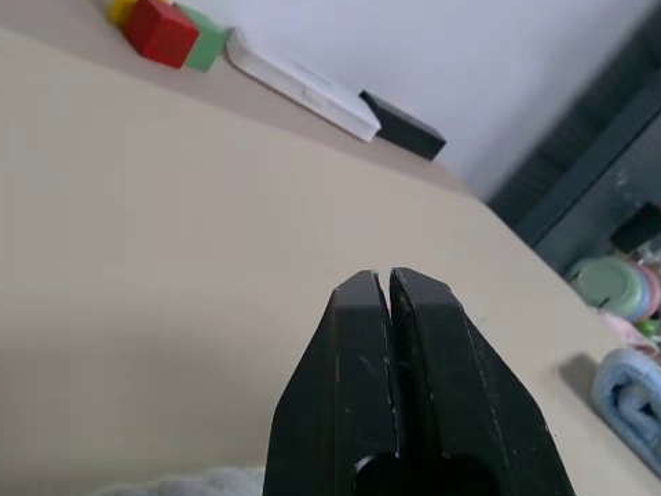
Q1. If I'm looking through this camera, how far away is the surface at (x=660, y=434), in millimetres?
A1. 403 mm

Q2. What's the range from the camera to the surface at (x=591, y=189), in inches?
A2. 42.6 in

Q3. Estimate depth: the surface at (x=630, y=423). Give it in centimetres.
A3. 41.1 cm

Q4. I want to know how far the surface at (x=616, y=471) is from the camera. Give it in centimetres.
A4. 35.7 cm

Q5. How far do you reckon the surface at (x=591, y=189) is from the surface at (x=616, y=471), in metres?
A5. 0.843 m

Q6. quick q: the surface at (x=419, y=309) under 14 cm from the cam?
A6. yes

